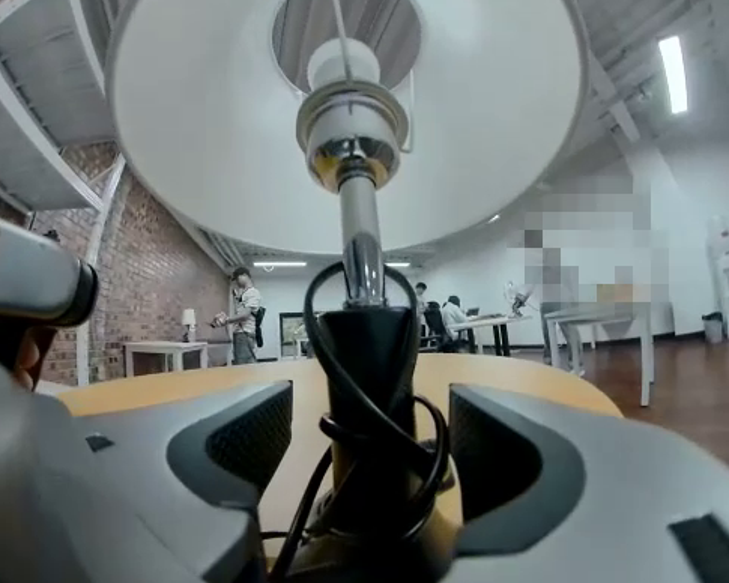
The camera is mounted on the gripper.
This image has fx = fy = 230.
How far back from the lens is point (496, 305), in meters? 4.12
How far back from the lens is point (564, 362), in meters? 1.92
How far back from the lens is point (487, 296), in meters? 4.31
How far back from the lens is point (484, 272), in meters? 4.34
